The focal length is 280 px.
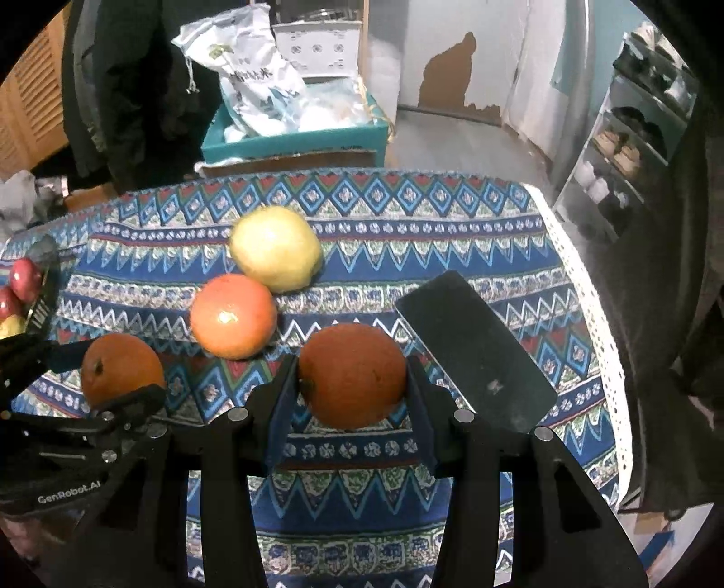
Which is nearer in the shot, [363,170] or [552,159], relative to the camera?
[363,170]

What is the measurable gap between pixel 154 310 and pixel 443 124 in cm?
158.6

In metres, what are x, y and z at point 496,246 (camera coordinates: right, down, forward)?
(0.157, -0.049, 0.269)

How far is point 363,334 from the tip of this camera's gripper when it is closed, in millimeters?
32

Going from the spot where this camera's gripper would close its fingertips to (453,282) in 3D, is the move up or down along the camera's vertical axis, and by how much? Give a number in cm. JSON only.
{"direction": "up", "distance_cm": 4.5}

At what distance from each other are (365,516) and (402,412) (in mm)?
82

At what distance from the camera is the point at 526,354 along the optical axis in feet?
0.656

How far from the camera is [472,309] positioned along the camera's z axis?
8.93 inches

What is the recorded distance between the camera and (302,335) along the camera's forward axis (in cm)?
22.6

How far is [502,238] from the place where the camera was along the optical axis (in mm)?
273

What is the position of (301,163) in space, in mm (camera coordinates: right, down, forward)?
(-90, -239, 474)

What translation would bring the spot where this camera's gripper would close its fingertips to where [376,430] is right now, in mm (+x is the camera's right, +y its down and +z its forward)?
(18, 62, 53)

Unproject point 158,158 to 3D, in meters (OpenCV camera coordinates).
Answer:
(-0.526, -0.367, 0.570)

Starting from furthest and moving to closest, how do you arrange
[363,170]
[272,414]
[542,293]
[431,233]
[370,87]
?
[370,87], [363,170], [431,233], [542,293], [272,414]

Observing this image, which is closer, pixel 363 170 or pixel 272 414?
pixel 272 414

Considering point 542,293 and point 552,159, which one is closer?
point 542,293

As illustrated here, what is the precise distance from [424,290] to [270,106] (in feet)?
1.536

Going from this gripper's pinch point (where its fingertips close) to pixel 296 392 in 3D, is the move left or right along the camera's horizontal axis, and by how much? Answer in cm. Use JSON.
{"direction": "left", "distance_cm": 2.2}

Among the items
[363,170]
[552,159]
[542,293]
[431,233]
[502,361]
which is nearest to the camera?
[502,361]

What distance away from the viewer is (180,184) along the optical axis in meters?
0.294

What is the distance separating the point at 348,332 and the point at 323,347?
11 millimetres

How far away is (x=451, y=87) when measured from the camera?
1.204 meters

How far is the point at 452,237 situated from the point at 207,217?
273mm

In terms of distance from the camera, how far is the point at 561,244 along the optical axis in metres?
0.252

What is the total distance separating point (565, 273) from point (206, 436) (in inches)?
12.73

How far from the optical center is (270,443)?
6.7 cm

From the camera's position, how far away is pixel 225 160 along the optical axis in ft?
1.419
